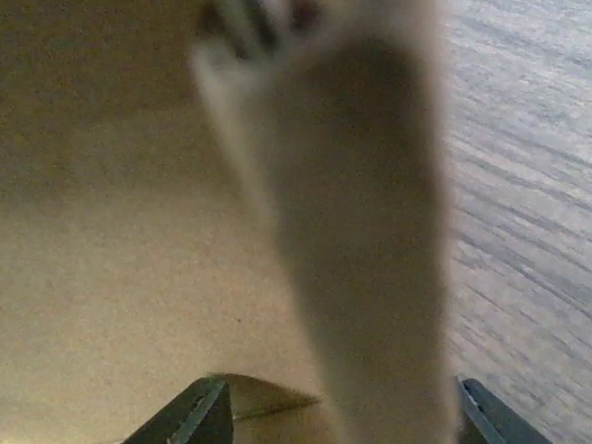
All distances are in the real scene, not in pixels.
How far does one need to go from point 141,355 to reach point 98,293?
20 mm

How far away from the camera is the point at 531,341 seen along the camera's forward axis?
0.433ft

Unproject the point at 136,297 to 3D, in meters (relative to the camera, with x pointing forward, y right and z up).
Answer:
(0.097, -0.030, -0.014)

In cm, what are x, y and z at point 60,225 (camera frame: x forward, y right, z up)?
(8.5, -3.8, -0.1)

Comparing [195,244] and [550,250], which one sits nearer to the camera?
[195,244]

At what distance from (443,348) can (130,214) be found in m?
0.09

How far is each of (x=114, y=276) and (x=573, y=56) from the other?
195 mm

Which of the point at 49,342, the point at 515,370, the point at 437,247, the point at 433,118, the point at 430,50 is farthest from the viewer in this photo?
the point at 430,50

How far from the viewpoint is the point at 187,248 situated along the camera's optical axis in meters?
0.09

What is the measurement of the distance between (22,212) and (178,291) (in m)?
0.03

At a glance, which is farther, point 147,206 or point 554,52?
point 554,52

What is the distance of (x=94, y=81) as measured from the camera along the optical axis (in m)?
0.07

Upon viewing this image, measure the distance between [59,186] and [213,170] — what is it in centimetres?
2.4

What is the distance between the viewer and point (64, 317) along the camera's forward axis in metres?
0.10

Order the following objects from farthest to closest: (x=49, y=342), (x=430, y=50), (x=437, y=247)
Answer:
(x=430, y=50), (x=437, y=247), (x=49, y=342)

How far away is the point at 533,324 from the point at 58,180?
4.72 inches

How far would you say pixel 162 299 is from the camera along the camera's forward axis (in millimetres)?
99

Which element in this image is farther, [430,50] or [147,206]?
[430,50]

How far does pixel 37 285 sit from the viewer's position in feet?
0.30

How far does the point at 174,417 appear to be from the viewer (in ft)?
0.26

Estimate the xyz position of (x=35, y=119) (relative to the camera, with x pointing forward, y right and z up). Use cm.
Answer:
(7.4, -3.7, 1.4)

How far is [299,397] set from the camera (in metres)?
0.13

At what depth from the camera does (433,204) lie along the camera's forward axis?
6.47 inches
